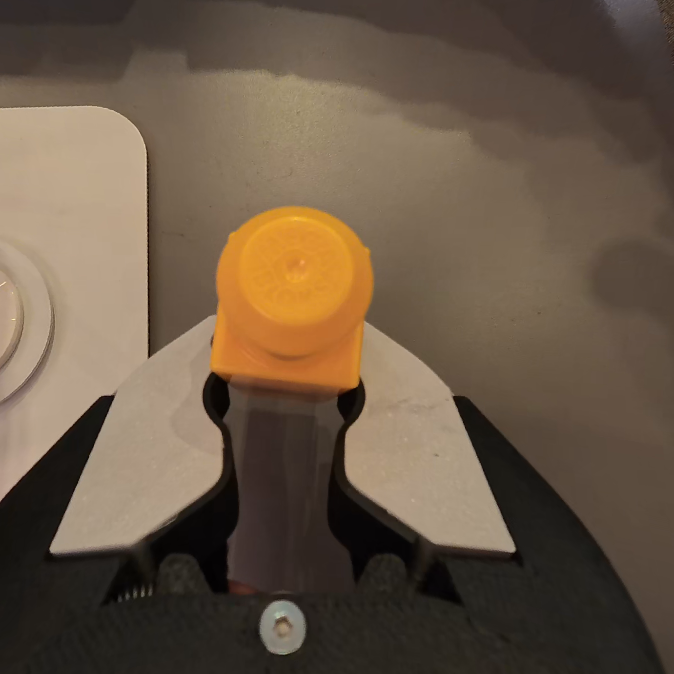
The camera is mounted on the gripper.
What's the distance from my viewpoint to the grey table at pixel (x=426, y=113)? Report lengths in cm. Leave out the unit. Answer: 22.7
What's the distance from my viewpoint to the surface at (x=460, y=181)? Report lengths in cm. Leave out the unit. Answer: 22.1
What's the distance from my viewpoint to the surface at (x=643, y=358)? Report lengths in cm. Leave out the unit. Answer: 21.5
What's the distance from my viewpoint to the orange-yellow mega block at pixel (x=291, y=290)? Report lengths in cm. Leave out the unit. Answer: 6.9
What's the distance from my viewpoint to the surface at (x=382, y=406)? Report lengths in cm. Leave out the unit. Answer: 9.1
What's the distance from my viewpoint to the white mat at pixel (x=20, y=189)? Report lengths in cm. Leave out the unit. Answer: 17.7
